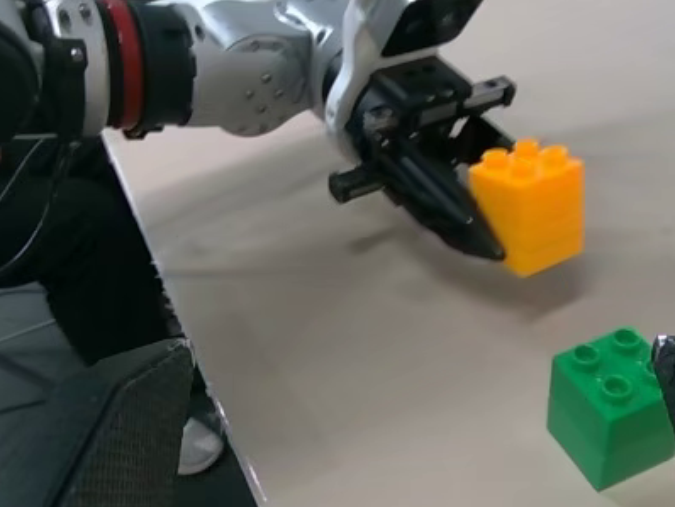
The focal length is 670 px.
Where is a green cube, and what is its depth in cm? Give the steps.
Position in the image: (608, 409)
Edges: (583, 345), (633, 474)
Size in the image = √((633 - 583)² + (474 - 345)²) = 138 px
Physical size ≈ 4.5 cm
Distance from the camera = focal length · physical size / size in the image = 670 · 4.5 / 138 = 21.8 cm
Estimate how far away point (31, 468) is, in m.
0.062
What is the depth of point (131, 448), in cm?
7.4
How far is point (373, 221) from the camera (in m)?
0.355
